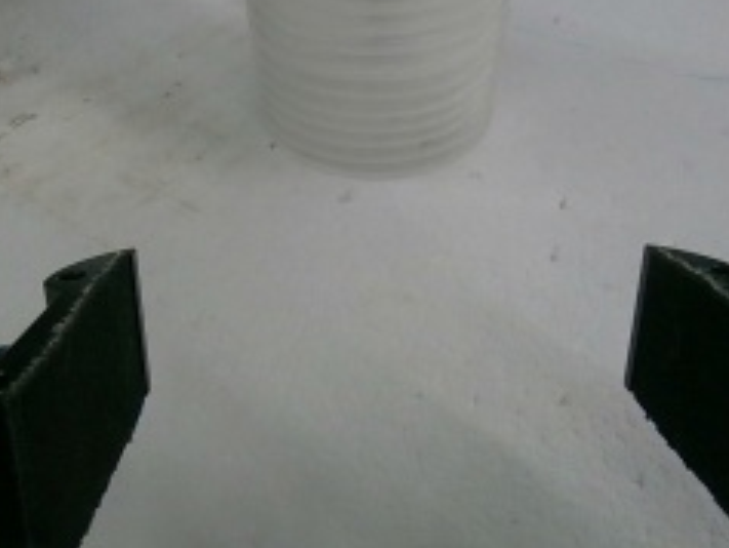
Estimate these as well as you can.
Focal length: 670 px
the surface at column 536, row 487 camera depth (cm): 12.5
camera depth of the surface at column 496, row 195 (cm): 17.8
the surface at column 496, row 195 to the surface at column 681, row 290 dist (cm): 9.0
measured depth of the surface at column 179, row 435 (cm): 13.0
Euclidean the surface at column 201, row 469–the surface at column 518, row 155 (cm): 11.9
